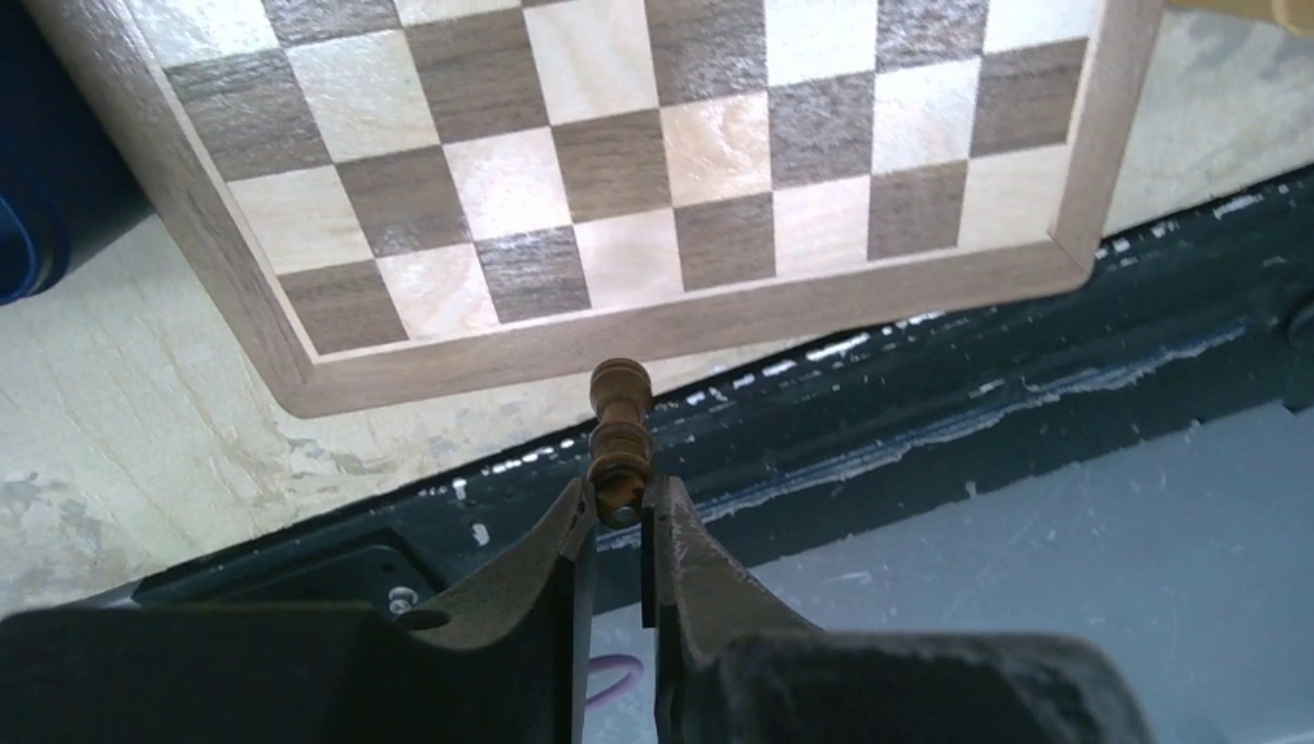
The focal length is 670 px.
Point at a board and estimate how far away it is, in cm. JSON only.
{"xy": [490, 192], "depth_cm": 19.3}
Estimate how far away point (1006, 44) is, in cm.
18.3
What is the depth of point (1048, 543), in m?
0.35
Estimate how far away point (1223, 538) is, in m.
0.36
